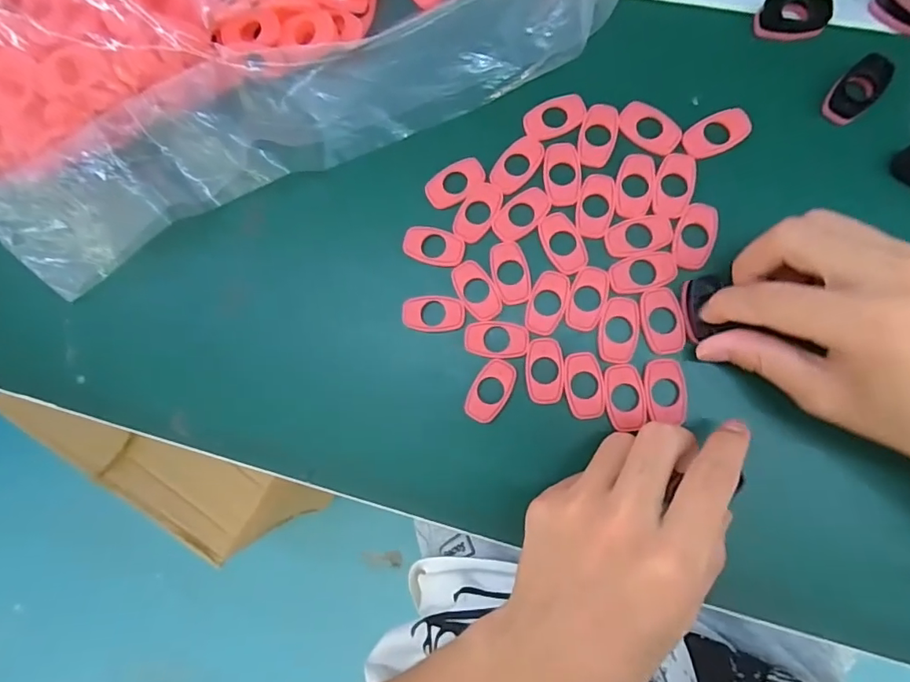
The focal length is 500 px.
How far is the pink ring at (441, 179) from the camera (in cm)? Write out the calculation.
Edge pixels: (429, 202), (481, 165)
Physical size: about 3.3 cm
Apparent size = sqrt((481 - 429)^2 + (202 - 165)^2) = 64 px
Depth = focal length * physical size / apparent size = 500 * 3.3 / 64 = 25.8 cm
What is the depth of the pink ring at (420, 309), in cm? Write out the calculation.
Edge pixels: (401, 314), (465, 314)
Physical size: about 3.3 cm
Apparent size = 465 - 401 = 64 px
Depth = focal length * physical size / apparent size = 500 * 3.3 / 64 = 25.8 cm
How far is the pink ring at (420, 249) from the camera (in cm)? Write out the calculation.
Edge pixels: (403, 238), (464, 253)
Physical size: about 3.3 cm
Apparent size = sqrt((464 - 403)^2 + (253 - 238)^2) = 63 px
Depth = focal length * physical size / apparent size = 500 * 3.3 / 63 = 26.2 cm
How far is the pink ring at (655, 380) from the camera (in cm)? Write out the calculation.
Edge pixels: (661, 358), (670, 423)
Physical size: about 3.1 cm
Apparent size = sqrt((670 - 661)^2 + (423 - 358)^2) = 66 px
Depth = focal length * physical size / apparent size = 500 * 3.1 / 66 = 23.5 cm
